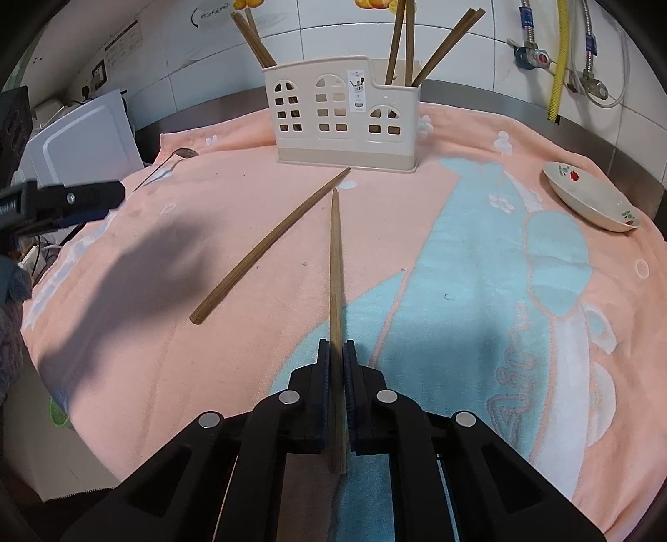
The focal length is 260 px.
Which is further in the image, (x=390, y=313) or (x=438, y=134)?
(x=438, y=134)

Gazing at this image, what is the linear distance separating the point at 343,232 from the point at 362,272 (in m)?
0.047

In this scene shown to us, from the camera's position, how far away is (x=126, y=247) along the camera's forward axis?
229 millimetres

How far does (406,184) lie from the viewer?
0.257 m

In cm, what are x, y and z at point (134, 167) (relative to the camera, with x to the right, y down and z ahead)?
(-48.0, -28.0, 43.5)

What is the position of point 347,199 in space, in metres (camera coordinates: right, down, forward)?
(0.014, -0.081, 0.238)

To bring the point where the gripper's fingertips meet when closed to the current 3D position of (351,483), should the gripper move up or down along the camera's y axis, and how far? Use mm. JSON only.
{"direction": "down", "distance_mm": 48}

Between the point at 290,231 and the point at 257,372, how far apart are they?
4.78 inches

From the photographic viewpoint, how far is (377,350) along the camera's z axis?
0.130 metres

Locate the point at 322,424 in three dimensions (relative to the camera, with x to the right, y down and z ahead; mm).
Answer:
(-3, 41, 67)

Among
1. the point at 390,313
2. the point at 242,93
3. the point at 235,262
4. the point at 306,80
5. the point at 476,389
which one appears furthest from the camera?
the point at 242,93

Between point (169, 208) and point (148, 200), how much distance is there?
0.078 meters

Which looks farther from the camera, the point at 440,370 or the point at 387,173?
the point at 387,173

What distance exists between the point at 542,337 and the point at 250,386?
0.570 feet

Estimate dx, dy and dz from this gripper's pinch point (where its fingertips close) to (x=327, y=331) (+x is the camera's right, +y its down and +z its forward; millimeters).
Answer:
(-4, -10, 11)

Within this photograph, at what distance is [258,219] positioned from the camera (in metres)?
0.228

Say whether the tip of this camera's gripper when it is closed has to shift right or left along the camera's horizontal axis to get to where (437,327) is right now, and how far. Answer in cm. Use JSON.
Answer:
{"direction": "right", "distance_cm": 5.8}

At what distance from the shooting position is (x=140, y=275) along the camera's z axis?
190 millimetres

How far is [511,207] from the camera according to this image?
222mm

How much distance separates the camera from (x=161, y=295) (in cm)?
16.9

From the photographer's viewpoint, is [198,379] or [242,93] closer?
[198,379]

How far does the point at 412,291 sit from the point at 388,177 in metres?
0.172

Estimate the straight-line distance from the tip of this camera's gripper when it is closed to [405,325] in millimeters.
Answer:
43

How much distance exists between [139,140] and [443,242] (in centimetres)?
75.5

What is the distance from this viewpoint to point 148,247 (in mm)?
220

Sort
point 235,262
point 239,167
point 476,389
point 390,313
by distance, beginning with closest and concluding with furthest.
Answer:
point 476,389, point 390,313, point 235,262, point 239,167

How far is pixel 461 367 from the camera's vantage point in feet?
0.383
